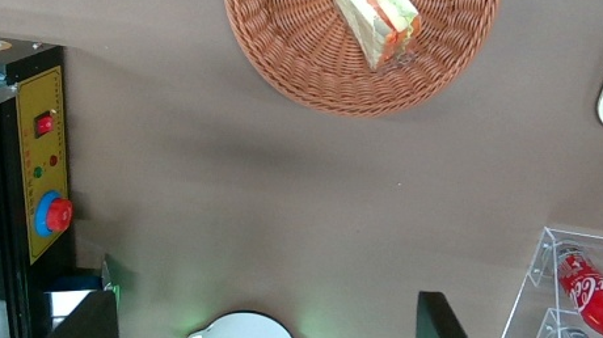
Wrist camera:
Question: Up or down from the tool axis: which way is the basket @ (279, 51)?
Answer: up

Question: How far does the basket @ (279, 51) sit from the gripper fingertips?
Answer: 45 centimeters

